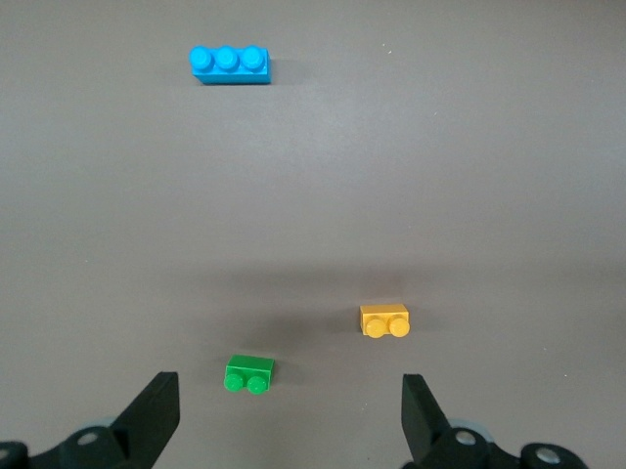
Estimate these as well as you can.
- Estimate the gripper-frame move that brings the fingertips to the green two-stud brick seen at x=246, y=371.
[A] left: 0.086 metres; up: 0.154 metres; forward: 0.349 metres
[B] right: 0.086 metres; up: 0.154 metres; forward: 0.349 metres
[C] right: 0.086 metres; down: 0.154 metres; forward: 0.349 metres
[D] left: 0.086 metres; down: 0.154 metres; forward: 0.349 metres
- [D] left: 0.086 metres; down: 0.154 metres; forward: 0.349 metres
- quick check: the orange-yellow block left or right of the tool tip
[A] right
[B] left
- [A] right
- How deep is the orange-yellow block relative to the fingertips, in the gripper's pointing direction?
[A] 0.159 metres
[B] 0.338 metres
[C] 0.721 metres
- [B] 0.338 metres
